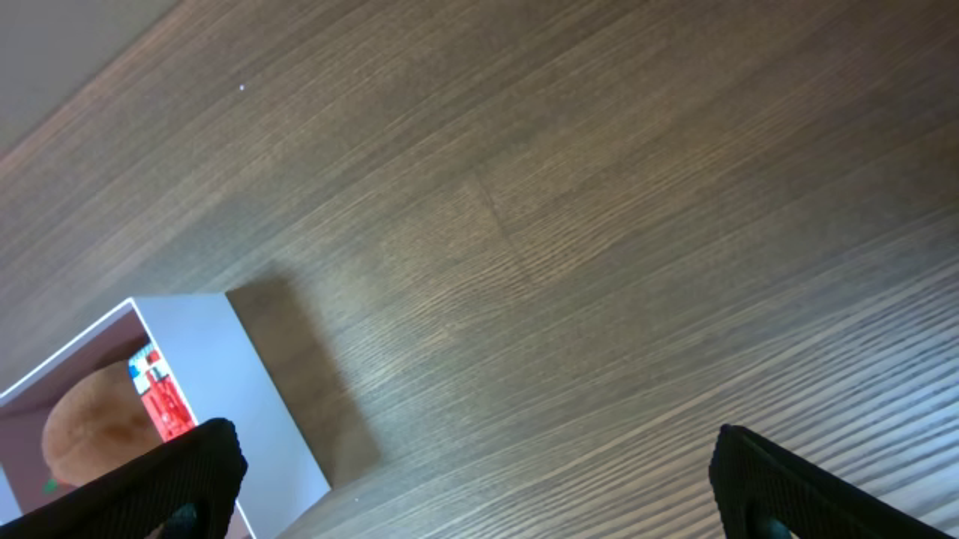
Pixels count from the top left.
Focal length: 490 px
The distance from the camera to the plush comes out to 14 inches.
The lateral correction needed for the plush is to the left.
